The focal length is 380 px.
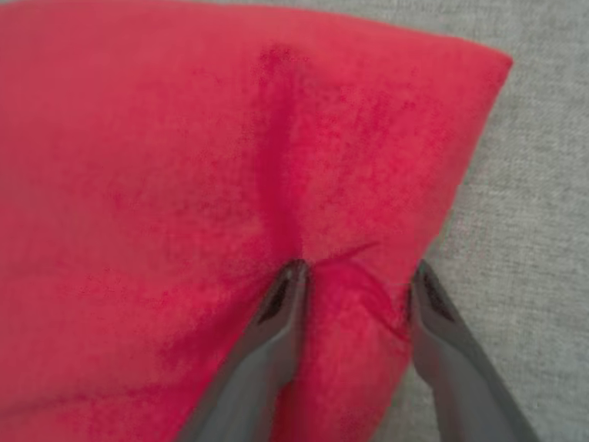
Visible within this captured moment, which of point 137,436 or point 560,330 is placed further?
point 137,436

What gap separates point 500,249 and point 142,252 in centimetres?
9.7

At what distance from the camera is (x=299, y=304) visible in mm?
90

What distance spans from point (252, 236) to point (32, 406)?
8.1cm

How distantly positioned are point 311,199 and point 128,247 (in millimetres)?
53

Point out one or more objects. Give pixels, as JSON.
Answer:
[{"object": "garment", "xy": [78, 193]}]

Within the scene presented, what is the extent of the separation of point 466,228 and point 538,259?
19 millimetres

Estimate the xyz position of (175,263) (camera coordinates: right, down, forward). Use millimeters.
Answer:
(-33, 12, 112)

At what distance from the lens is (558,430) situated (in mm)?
79

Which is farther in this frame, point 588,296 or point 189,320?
point 189,320

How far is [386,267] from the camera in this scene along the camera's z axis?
9.9 cm

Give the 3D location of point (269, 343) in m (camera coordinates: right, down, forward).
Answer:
(-0.005, 0.024, 0.076)

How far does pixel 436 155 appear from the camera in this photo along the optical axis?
0.09 meters

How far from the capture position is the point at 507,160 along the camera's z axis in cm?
9.5

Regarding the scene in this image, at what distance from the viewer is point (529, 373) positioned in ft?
0.27

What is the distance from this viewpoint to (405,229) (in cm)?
9.7

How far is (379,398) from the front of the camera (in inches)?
3.68
